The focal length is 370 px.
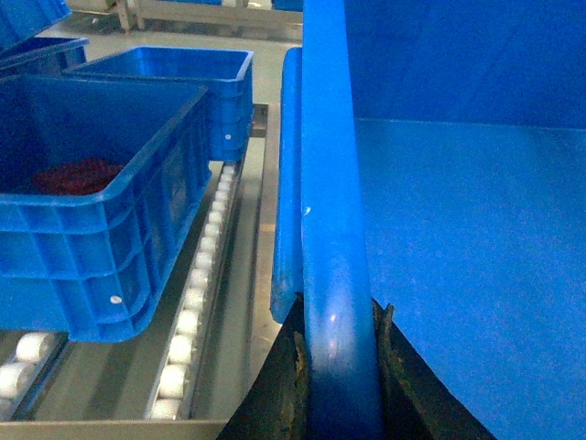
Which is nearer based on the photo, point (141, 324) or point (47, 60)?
point (141, 324)

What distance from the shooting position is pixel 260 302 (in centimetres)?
32.7

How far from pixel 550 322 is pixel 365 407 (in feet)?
0.785

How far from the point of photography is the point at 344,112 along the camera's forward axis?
0.111m

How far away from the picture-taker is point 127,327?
0.364 metres

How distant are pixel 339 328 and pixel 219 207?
0.569m

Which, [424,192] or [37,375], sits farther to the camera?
[37,375]

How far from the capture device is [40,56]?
0.816 meters

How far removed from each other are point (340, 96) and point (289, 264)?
2.22 inches

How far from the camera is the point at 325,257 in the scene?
0.283 ft

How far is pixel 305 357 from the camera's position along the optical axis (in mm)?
77

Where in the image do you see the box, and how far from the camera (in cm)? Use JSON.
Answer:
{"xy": [330, 183], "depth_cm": 9.7}

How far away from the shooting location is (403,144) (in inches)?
12.02

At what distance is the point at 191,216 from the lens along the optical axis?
1.838ft

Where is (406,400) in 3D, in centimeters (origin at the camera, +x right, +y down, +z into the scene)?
(1.9, 3.2, 6.8)

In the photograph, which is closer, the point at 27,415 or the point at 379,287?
the point at 379,287

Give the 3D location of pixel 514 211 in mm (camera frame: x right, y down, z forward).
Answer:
(166, -13, 288)

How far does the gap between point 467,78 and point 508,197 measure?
0.103 m
